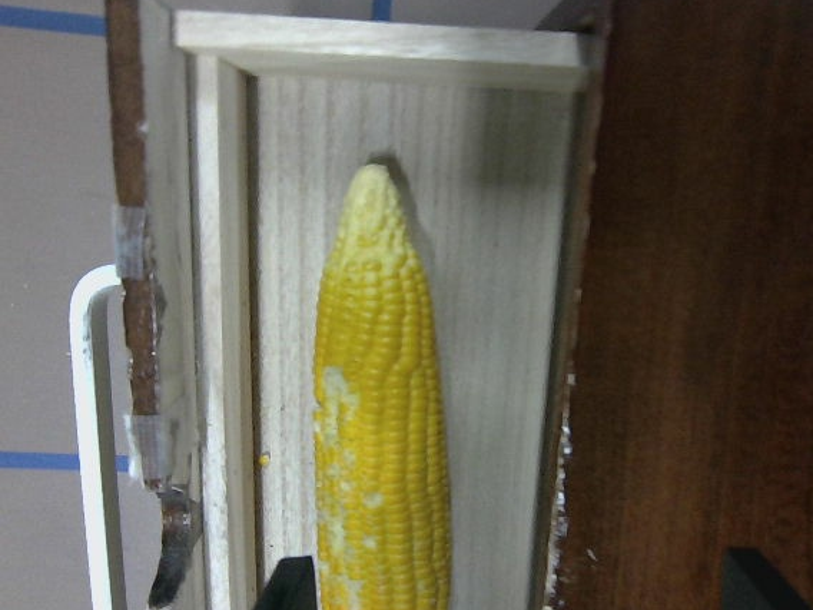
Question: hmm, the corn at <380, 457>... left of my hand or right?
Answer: left

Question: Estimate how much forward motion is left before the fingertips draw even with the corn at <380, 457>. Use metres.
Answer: 0.072m

